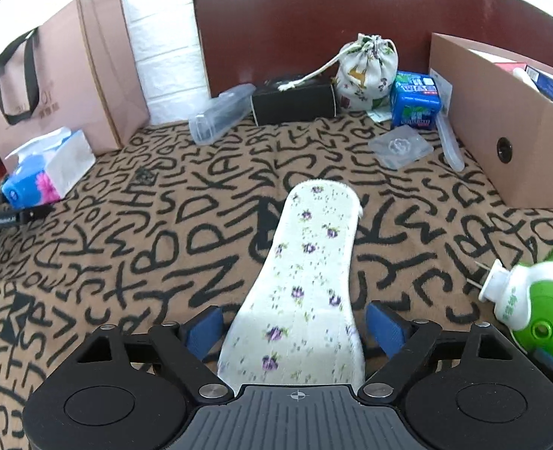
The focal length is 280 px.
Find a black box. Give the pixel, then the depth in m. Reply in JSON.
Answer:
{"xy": [292, 100], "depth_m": 0.322}

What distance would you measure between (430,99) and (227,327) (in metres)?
0.316

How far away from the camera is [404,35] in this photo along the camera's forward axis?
1.041 ft

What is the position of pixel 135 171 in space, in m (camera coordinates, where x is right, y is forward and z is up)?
(-0.174, 0.310, 0.067)

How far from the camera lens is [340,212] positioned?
0.679 ft

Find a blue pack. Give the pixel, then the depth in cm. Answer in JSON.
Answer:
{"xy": [416, 100], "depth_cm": 27.3}

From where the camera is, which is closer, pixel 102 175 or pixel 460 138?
pixel 460 138

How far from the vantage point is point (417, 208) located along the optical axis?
0.205 meters

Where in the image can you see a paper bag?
(59, 77)

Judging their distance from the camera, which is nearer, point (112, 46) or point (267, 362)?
point (267, 362)

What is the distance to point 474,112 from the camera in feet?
0.789

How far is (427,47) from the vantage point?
322 millimetres

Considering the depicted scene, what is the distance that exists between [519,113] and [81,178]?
1.711 ft

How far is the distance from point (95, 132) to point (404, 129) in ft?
1.365

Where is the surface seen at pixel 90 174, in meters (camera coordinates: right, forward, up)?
(-0.258, 0.322, 0.073)

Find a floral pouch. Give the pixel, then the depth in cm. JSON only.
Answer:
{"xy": [367, 77], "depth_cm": 28.9}

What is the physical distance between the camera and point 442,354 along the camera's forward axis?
7.6 centimetres

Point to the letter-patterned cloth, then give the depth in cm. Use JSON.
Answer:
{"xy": [142, 227], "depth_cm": 23.4}

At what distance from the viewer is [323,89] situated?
30.9 cm

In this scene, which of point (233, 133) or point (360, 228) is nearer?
point (360, 228)

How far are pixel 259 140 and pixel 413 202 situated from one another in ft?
0.585

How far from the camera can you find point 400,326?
0.097 metres

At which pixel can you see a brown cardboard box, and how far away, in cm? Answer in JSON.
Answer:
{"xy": [510, 130], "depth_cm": 18.2}
